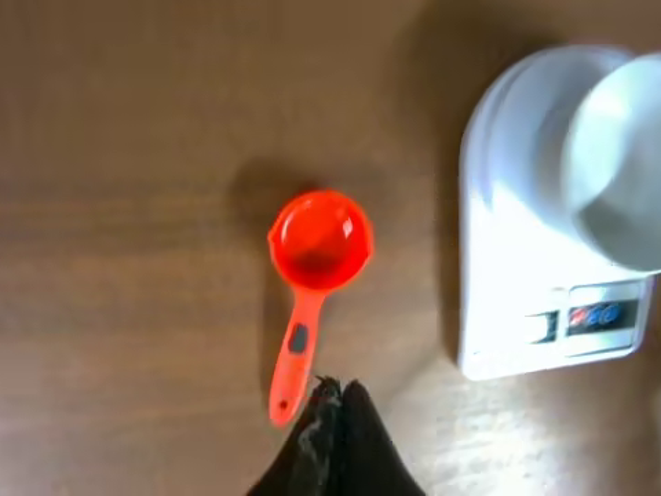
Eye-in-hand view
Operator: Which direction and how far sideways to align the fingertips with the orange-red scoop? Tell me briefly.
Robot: It comes to 16 mm to the left.
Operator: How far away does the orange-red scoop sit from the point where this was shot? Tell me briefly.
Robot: The orange-red scoop sits about 280 mm away.
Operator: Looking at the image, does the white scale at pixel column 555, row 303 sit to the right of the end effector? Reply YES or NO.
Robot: YES.
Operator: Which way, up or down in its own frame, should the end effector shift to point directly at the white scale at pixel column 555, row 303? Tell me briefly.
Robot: You'd move down.
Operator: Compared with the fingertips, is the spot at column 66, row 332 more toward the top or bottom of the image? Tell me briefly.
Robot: The spot at column 66, row 332 is nearer the top of the image than the fingertips.
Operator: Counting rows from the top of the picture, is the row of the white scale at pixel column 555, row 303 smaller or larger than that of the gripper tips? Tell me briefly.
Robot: The row number is smaller for the white scale at pixel column 555, row 303.
